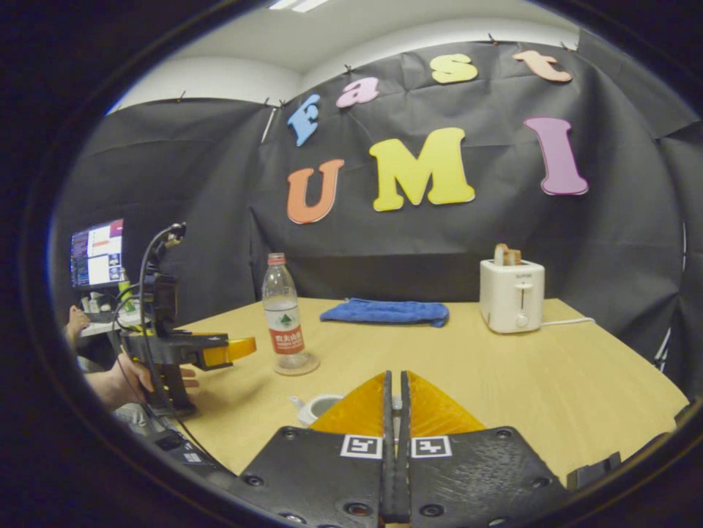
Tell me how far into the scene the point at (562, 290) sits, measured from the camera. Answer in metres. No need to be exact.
Estimated at 0.47 m.
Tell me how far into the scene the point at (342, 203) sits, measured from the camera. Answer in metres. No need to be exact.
Estimated at 0.89 m.
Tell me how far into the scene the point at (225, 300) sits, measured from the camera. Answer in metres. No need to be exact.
Estimated at 1.10 m.
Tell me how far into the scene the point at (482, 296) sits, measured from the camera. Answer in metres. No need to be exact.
Estimated at 0.53 m.
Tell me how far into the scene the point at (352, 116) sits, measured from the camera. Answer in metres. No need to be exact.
Estimated at 0.88 m.
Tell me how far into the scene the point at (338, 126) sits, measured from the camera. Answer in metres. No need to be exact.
Estimated at 0.92 m.
